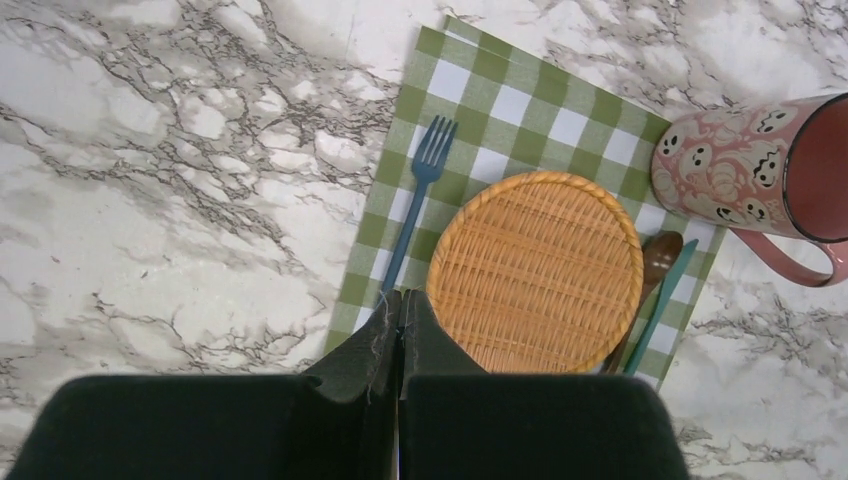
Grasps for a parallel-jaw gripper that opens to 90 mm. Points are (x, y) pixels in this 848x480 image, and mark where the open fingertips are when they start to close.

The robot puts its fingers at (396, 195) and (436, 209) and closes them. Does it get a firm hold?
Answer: Yes

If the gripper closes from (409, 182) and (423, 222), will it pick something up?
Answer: No

